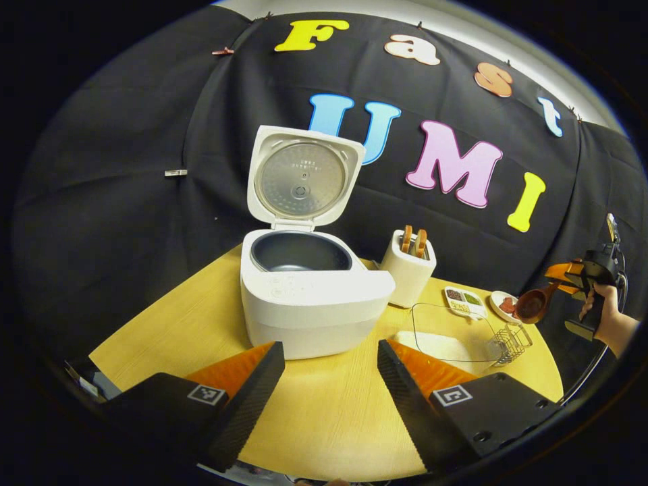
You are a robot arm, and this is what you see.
| range to the meat plate at (x=499, y=300) | 598 mm. |
| more distant: pixel (x=275, y=322) or pixel (x=493, y=324) | Pixel (x=493, y=324). |
| viewer distance to pixel (x=361, y=320) | 293 mm. |
| sensor-to-pixel (x=268, y=142) distance | 375 mm. |
| farther object (pixel (x=388, y=237) | pixel (x=396, y=159)) | Pixel (x=388, y=237). |
| pixel (x=256, y=118) camera distance | 667 mm. |
